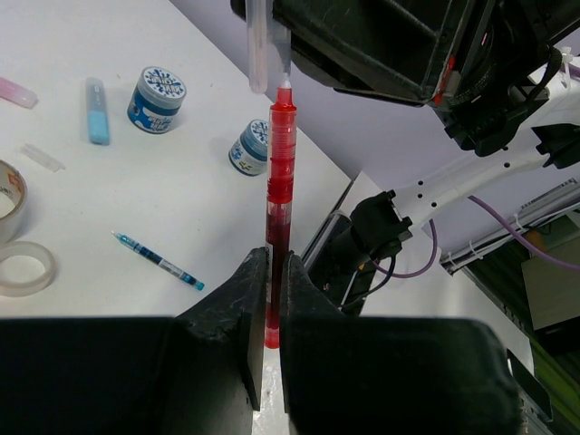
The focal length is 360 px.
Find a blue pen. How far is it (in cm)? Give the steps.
Location: (159, 261)
Opposite edges: (113, 232), (203, 288)
Span in the image = √((203 - 113)² + (288 - 232)²) = 106 px
Physical span ≈ 12.1 cm
Depth = focal length × physical span / span in the image = 360 × 12.1 / 106 = 41.1 cm
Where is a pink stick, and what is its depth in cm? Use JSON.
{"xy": [16, 91], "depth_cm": 42.3}
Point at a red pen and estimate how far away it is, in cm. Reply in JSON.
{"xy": [276, 209], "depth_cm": 13.1}
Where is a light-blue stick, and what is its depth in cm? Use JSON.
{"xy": [96, 121], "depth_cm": 45.5}
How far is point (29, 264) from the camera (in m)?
0.326
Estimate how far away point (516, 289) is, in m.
3.299
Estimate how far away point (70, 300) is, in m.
0.344
